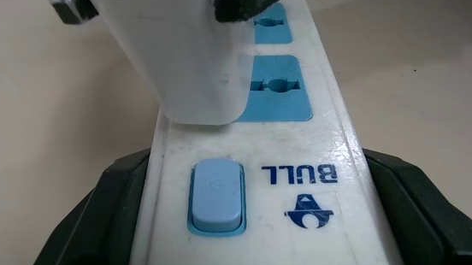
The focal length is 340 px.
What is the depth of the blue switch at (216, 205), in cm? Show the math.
True span ≈ 1.8 cm
Edge pixels: (216, 158), (216, 236)
Apparent span = 236 - 158 = 78 px
Distance from the camera = focal length × true span / apparent span = 340 × 1.8 / 78 = 7.8 cm
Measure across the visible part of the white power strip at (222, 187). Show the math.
True span ≈ 5.8 cm
Edge pixels: (139, 219), (357, 138)
Apparent span = √((357 - 139)² + (219 - 138)²) = 233 px
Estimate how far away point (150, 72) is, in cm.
6.5
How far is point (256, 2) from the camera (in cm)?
5.7
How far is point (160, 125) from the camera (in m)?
0.09
